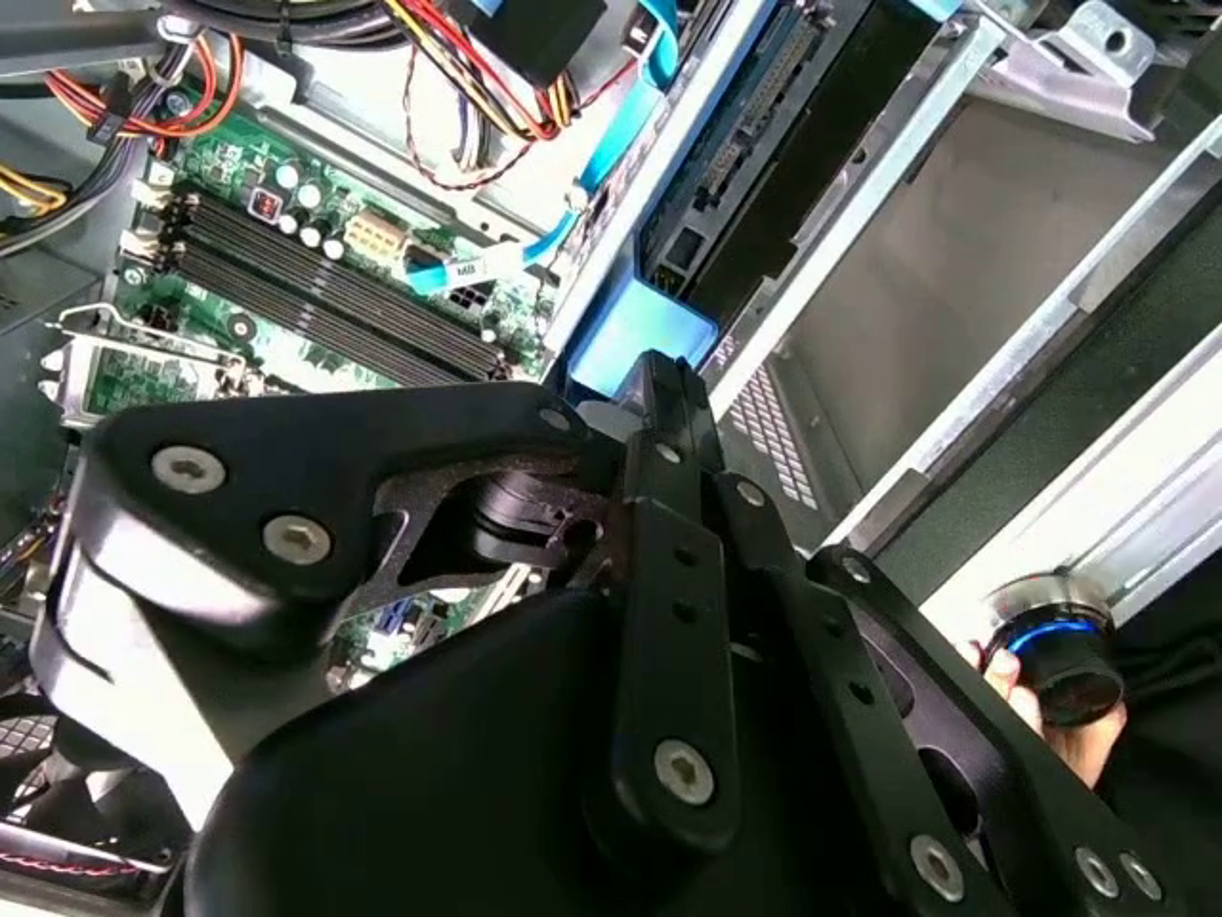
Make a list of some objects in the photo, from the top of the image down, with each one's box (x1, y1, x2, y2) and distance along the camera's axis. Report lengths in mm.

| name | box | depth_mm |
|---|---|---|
| silver metal bracket | [974, 0, 1155, 141] | 143 |
| red and yellow wire | [384, 0, 607, 143] | 205 |
| red and yellow wire | [46, 36, 244, 139] | 234 |
| black cable bundle | [0, 44, 191, 258] | 270 |
| green motherboard | [86, 113, 552, 415] | 279 |
| black ram slot | [179, 189, 498, 378] | 285 |
| blue plastic drive bracket | [569, 248, 718, 397] | 160 |
| black ram slot | [178, 250, 460, 386] | 312 |

